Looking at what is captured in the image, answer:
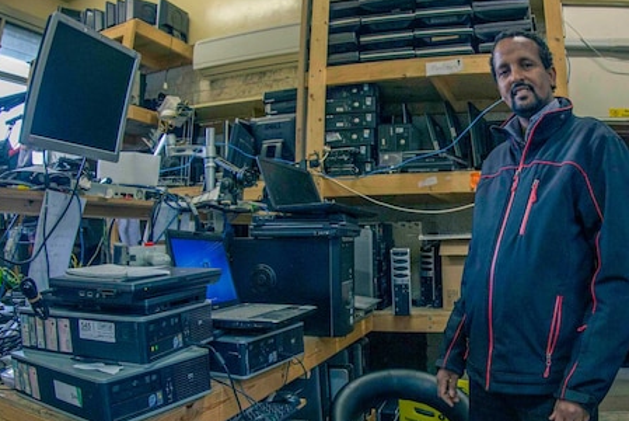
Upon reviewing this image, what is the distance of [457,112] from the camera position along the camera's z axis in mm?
2564

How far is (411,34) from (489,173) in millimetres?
1198

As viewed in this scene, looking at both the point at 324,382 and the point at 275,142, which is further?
the point at 275,142

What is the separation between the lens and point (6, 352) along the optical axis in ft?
5.07

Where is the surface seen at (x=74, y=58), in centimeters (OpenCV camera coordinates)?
(-63, -41, 148)

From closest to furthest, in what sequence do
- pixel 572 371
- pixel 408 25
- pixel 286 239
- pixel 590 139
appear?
1. pixel 572 371
2. pixel 590 139
3. pixel 286 239
4. pixel 408 25

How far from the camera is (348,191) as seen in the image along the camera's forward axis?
2202mm

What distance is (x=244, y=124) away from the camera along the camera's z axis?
9.09 feet

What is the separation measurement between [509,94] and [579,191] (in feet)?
1.29

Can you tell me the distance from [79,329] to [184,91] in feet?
11.6

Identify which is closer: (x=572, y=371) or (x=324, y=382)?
(x=572, y=371)

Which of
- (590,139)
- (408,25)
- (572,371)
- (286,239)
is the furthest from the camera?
(408,25)

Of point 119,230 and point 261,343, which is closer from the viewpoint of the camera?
point 261,343

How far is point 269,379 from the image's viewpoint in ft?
4.09

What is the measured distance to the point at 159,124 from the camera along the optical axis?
13.0 feet

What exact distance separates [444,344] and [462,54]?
1.49 metres

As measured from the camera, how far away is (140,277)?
106cm

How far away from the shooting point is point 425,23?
2251 millimetres

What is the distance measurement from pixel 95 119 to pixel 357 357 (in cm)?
132

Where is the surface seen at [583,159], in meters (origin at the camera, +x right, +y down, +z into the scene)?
(0.72, -0.14, 1.01)

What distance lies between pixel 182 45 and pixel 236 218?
8.70ft

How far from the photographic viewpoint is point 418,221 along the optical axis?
2.66 metres

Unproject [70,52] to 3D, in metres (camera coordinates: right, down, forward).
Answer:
(-0.63, -0.42, 1.47)
